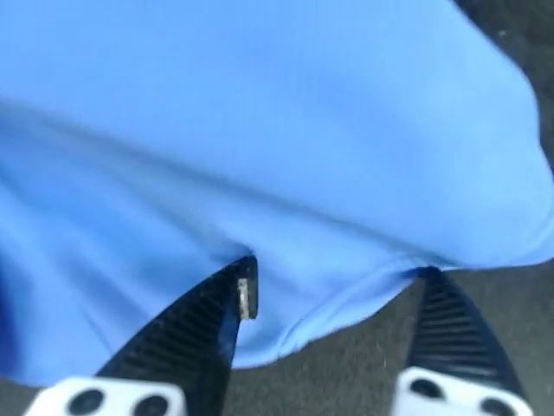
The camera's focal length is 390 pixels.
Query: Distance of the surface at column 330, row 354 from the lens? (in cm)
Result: 15.7
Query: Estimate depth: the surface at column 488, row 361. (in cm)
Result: 8.4
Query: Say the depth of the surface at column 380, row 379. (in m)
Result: 0.160
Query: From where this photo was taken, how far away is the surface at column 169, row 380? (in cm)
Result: 8.1
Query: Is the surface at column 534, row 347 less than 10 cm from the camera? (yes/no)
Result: no
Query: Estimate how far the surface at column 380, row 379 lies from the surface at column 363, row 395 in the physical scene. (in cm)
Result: 1.3
